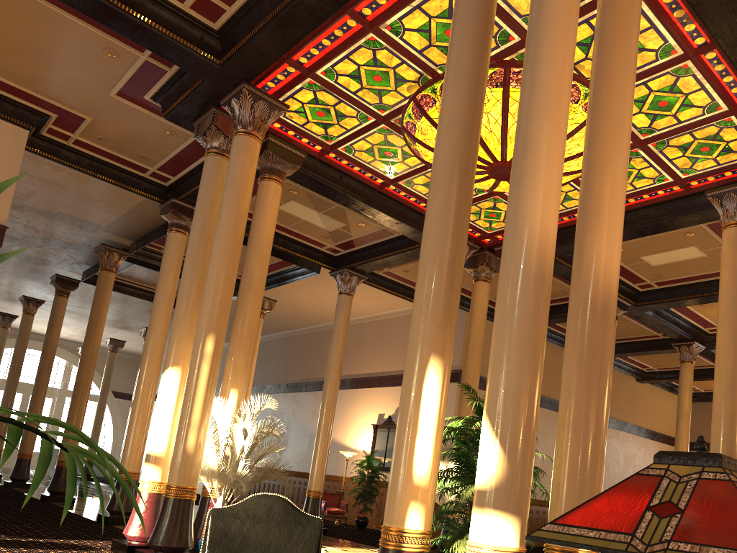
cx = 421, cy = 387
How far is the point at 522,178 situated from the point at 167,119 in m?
6.78

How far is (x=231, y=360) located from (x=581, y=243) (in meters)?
5.52

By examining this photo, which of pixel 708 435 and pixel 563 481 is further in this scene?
pixel 708 435

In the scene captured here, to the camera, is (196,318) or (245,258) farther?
(245,258)

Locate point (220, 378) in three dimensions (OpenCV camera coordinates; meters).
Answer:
(-8.26, -0.40, 26.18)

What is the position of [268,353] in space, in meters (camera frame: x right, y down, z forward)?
(-5.63, -1.29, 23.58)

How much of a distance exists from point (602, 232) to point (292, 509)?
3042 millimetres

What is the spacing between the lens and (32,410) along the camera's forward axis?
17007 mm

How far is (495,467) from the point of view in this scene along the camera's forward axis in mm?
3803

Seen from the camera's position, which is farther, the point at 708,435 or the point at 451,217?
the point at 708,435

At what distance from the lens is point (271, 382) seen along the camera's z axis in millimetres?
22975

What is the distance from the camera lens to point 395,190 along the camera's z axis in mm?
10742

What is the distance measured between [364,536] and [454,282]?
1091cm

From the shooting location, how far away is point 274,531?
3.01 metres

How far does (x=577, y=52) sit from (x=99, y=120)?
7.23 metres

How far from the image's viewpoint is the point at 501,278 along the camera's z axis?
4.10 meters

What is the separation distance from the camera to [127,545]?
24.5 ft

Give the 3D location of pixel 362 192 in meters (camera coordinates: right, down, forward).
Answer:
(-0.99, -3.33, 10.65)

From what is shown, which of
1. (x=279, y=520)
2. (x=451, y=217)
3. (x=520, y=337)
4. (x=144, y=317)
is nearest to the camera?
(x=279, y=520)

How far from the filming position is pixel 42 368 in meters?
17.2

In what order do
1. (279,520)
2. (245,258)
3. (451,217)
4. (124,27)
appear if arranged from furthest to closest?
(245,258) > (124,27) > (451,217) > (279,520)

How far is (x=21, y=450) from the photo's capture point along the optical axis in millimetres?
16827

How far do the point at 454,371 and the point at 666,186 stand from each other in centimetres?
767
